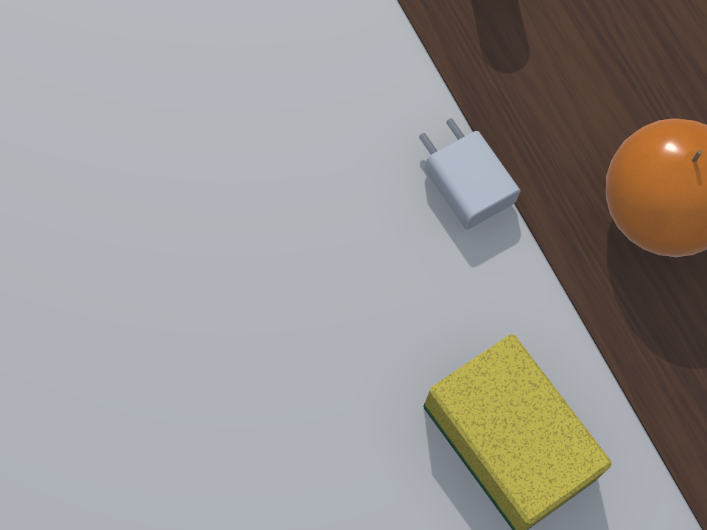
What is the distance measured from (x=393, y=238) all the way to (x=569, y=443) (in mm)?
159

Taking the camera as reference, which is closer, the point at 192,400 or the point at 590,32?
the point at 192,400

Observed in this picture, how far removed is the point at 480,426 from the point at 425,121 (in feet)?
0.652

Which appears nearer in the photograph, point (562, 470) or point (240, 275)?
point (562, 470)

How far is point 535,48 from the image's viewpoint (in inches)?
33.08

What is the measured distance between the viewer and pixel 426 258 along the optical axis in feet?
2.585

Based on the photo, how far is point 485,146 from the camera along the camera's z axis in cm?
79.1

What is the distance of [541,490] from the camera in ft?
2.323

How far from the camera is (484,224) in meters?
0.798

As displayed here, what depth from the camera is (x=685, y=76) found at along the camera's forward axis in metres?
0.840

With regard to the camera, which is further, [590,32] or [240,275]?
[590,32]

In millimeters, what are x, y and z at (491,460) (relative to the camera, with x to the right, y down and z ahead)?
(71, 101, 712)

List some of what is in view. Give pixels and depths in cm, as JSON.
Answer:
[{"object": "plug", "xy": [470, 177], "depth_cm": 78.3}]

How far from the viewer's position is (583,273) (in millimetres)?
789

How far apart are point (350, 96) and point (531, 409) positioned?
0.735 ft

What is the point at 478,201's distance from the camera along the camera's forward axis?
0.778 metres

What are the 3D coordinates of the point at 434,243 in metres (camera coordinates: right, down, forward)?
(0.046, -0.012, 0.792)

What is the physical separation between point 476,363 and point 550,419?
48mm
